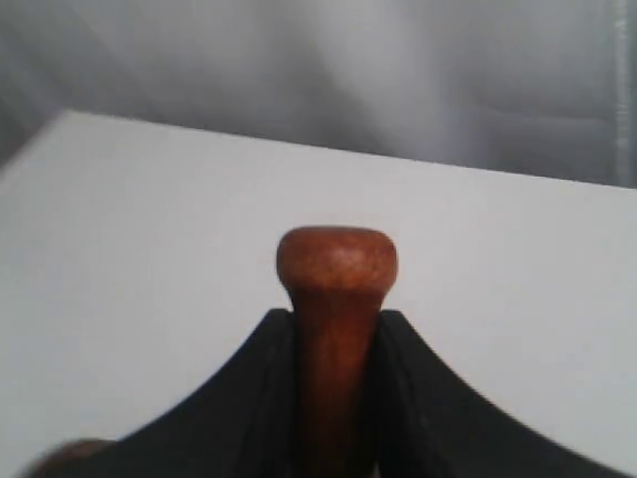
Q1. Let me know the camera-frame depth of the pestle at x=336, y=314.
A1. It's roughly 10.6 cm from the lens.

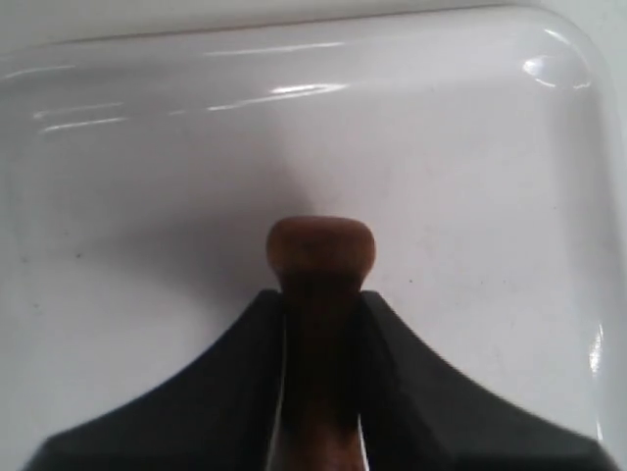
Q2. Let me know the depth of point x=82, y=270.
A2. It's roughly 13.1 cm from the lens.

